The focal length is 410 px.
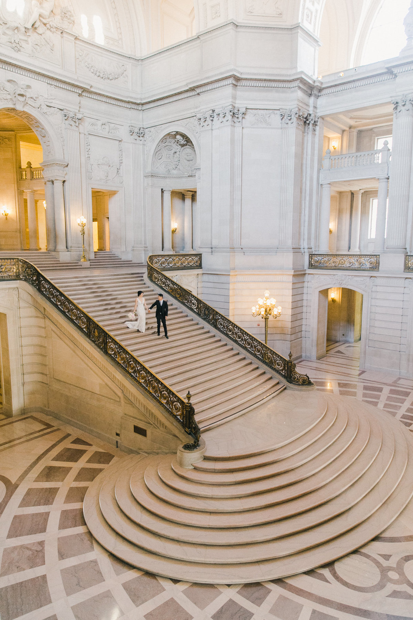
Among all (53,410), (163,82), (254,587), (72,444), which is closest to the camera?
(254,587)

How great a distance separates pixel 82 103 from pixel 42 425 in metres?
12.7

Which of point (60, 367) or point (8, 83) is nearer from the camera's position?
point (60, 367)

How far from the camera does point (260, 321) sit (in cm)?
1648

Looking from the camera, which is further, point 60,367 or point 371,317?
point 371,317

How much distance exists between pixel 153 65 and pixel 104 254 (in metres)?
8.48

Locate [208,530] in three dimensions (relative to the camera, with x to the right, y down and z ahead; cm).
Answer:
(2, 351, 655)

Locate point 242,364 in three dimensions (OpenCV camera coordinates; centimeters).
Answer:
(106, 160, 1198)

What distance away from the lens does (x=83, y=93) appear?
1658cm

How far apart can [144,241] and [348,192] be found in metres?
10.1

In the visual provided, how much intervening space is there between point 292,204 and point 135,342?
344 inches

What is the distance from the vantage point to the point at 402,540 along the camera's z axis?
680 cm

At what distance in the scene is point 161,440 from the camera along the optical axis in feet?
28.9

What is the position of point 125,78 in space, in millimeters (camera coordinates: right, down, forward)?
(-3541, -10139, 18016)

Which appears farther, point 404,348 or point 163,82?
point 163,82

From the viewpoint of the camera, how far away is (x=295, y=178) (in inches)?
629

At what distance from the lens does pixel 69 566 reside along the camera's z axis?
6172mm

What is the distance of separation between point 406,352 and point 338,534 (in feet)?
32.8

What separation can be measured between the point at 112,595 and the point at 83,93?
1711cm

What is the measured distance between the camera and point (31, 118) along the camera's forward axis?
50.2 ft

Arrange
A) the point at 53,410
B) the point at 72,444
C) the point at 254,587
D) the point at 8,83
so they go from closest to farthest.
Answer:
the point at 254,587 → the point at 72,444 → the point at 53,410 → the point at 8,83

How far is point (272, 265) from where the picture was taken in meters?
16.2

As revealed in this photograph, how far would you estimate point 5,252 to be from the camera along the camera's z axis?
638 inches
